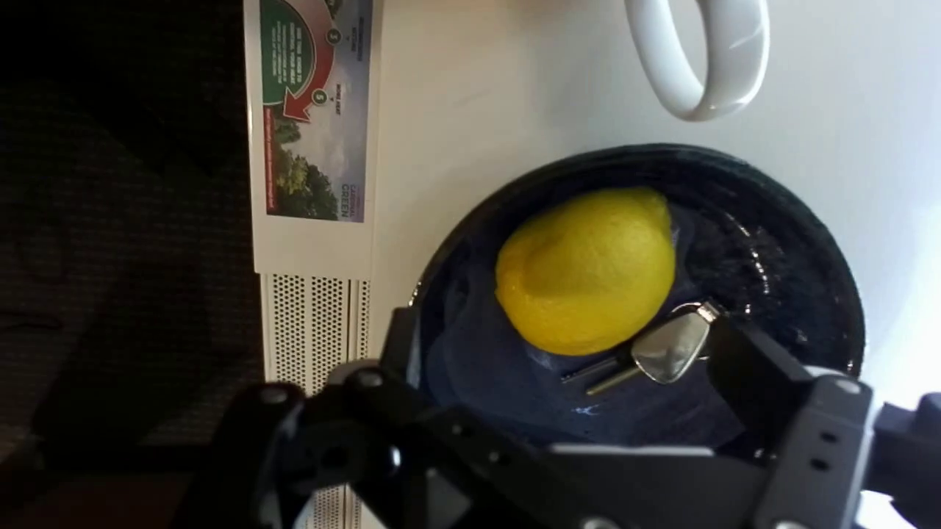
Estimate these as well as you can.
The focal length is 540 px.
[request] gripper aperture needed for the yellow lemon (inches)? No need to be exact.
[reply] 3 inches
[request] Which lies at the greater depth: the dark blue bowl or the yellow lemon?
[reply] The dark blue bowl
